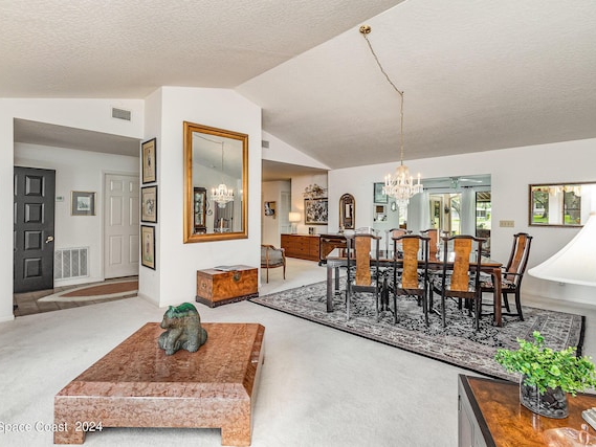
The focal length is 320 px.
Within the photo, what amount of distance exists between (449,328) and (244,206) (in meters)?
3.34

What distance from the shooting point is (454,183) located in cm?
699

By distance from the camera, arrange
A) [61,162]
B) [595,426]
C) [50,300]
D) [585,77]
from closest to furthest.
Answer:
[595,426], [585,77], [50,300], [61,162]

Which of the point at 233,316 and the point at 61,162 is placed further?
the point at 61,162

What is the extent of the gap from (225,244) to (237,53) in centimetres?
272

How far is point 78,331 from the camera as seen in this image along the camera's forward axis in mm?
3395

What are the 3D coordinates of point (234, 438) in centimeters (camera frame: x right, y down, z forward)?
(-36, 120, 175)

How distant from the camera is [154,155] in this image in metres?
4.47

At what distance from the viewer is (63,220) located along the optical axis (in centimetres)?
553

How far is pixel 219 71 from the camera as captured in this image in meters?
3.97

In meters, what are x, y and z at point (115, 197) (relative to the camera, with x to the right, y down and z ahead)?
(-3.65, -0.52, 6.20)

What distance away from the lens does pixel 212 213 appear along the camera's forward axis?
4.78m

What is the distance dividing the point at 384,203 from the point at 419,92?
3825 mm

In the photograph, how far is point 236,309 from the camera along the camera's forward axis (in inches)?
169

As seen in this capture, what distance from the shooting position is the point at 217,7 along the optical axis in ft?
7.99

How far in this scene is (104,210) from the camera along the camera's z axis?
6.02m

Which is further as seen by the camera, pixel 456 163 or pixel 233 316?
pixel 456 163

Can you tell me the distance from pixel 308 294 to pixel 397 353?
7.38ft

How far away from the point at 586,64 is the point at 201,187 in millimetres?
4724

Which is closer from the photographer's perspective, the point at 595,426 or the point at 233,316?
the point at 595,426

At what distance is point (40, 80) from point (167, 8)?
1903mm

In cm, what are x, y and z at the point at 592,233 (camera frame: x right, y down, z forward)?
(99, 4, 109)

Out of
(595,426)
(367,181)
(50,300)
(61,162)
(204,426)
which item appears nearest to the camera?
(595,426)
